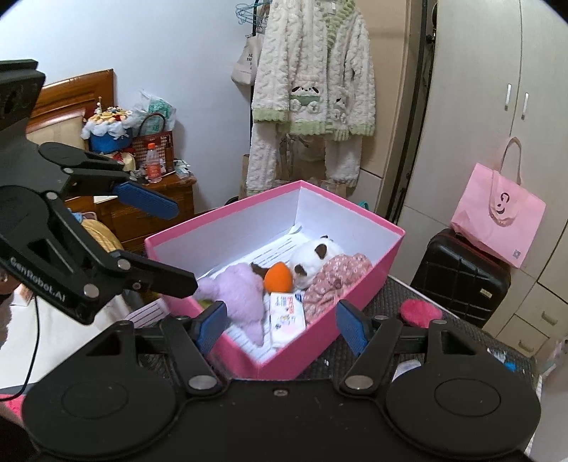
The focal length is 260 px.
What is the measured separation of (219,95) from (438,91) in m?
1.106

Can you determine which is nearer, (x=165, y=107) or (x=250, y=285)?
(x=250, y=285)

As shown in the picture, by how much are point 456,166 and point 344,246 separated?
74.1cm

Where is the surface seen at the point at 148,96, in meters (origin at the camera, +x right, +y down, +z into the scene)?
(-0.642, -0.731, 1.020)

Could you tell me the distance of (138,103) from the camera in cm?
100.2

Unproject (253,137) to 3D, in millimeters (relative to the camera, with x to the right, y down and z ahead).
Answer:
(-106, -427, 973)

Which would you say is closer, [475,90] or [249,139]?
[475,90]

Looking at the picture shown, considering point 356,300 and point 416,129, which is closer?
point 356,300

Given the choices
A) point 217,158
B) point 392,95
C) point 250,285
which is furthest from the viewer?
point 217,158

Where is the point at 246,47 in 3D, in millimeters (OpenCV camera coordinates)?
(-184, -1078, 1123)

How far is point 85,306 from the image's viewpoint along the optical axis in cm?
8.2

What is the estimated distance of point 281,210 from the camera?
448mm

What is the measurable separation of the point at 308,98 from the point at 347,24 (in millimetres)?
403

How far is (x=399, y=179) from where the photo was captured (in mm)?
822

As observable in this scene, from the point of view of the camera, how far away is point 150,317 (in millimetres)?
327

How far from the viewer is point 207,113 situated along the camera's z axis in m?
1.294

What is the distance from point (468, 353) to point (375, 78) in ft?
4.191

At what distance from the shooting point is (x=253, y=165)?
1.023m

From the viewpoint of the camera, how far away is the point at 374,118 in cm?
108.5

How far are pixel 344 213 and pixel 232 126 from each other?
1.262 meters

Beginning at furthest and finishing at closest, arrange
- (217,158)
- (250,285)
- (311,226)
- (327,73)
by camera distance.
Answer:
(217,158), (327,73), (311,226), (250,285)

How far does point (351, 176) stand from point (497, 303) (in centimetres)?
90.1

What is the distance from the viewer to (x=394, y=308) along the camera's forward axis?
376 millimetres
